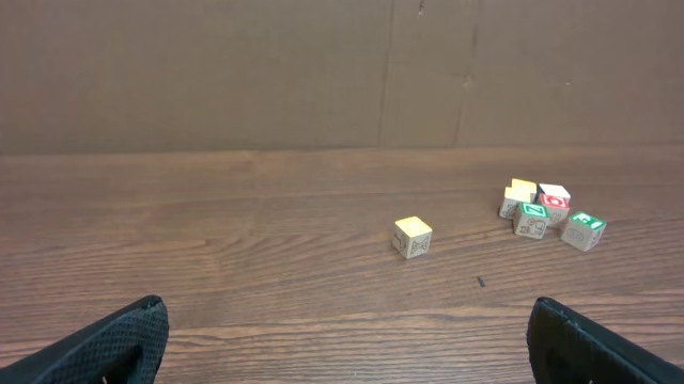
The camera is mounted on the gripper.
Question: How wide does the block at (412, 229) measure? Use inches. Just the number.
Answer: 1.5

Question: If I'm looking through this camera, how far away is the block at (412, 229)? Use inches. Just the number.
Answer: 14.2

